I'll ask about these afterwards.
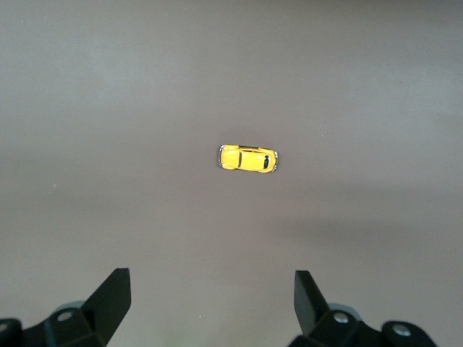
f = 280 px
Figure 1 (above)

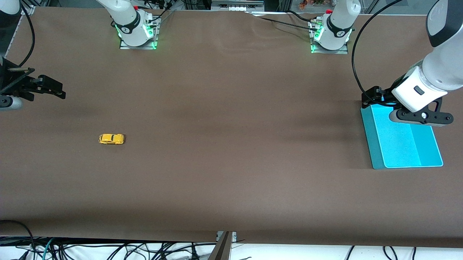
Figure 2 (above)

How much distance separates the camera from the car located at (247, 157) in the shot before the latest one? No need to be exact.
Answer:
Depth: 522 mm.
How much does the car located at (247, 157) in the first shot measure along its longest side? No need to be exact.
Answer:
Somewhere around 111 mm.
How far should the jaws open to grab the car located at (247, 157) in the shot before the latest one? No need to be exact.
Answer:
That'd be about 44 mm.
